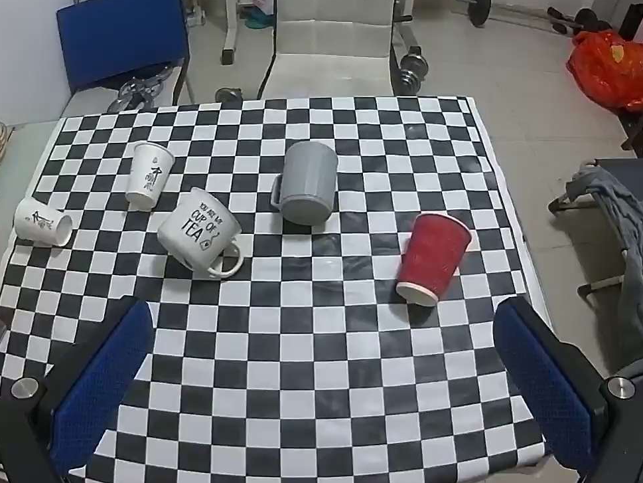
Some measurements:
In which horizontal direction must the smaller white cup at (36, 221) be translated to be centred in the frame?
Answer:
right
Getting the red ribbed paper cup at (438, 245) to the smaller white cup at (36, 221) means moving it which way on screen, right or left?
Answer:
left
